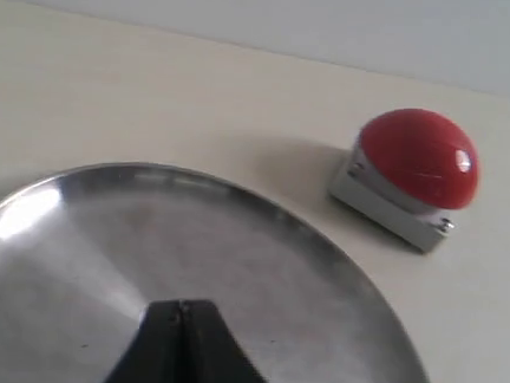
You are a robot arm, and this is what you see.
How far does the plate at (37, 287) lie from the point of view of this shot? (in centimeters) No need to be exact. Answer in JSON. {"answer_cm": 30}
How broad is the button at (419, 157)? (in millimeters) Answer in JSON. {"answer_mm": 86}
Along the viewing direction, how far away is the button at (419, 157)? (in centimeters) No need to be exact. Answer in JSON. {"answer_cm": 39}
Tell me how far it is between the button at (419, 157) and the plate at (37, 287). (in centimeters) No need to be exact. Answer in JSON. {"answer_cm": 26}
